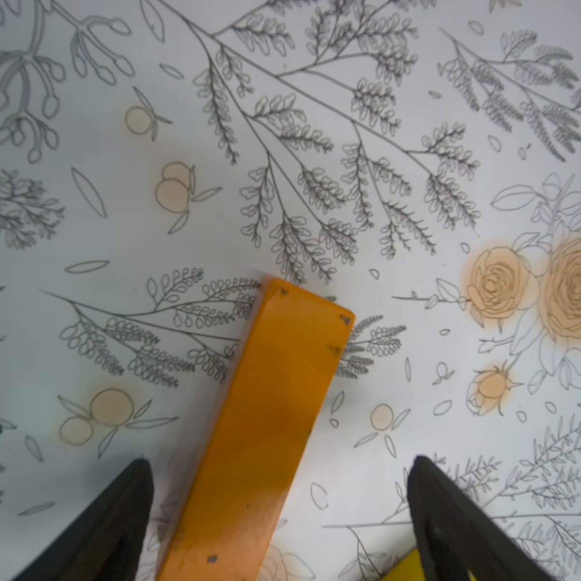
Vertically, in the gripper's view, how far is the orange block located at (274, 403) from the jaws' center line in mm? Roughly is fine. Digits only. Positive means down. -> -19
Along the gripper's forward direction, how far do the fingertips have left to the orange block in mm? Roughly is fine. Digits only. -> 7
